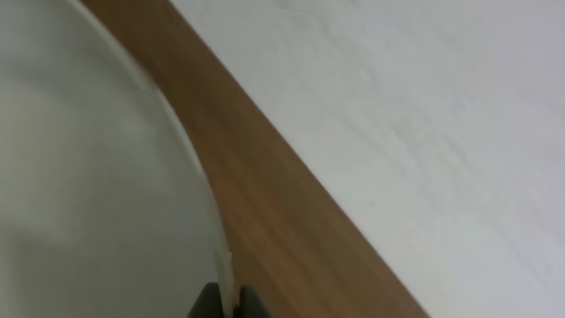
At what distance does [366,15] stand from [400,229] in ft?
0.772

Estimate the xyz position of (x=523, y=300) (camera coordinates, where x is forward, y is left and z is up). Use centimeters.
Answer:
(43.4, -23.3, -13.9)

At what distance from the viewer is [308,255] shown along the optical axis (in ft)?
1.442

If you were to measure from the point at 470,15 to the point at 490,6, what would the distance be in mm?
16

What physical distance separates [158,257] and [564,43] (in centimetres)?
37.1

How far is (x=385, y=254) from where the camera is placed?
501 millimetres

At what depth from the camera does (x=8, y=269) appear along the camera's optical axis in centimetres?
13.1

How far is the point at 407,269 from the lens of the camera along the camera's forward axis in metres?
0.492

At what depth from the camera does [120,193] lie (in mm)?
118

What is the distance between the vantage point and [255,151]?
1.597 ft

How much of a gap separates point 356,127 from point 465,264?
0.181 m

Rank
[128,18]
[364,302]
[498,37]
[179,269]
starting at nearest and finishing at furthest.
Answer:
[179,269] < [498,37] < [364,302] < [128,18]

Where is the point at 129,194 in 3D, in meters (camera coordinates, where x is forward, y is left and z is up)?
(0.117, 0.045, -0.010)

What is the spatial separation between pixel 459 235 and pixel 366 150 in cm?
12.7

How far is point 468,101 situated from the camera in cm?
40.5

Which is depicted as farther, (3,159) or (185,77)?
(185,77)

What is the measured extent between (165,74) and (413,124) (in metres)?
0.282

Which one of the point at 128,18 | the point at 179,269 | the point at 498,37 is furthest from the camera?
the point at 128,18

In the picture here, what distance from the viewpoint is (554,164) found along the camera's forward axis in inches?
15.10

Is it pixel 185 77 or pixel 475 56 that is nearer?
pixel 475 56

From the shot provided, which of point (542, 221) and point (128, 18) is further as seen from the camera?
point (128, 18)

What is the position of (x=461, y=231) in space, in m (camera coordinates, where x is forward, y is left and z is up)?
(0.445, -0.180, -0.074)

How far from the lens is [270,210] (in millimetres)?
445
